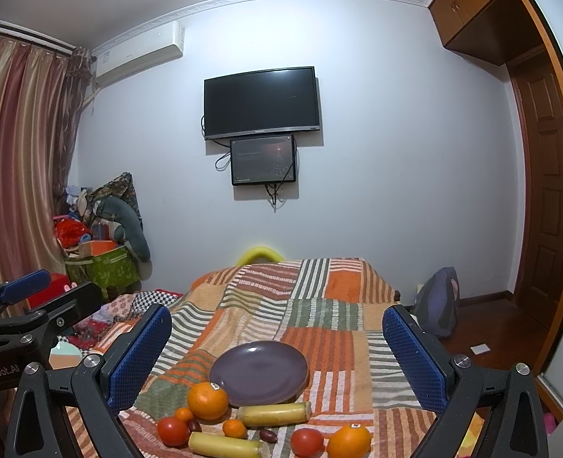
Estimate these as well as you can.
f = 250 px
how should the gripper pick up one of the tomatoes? Close slowly around its sides with light force so it doesn't get crushed.
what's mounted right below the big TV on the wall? A smaller dark screen or panel is mounted right below it.
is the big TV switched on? No, its screen is dark.
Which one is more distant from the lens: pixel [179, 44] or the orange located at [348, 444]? pixel [179, 44]
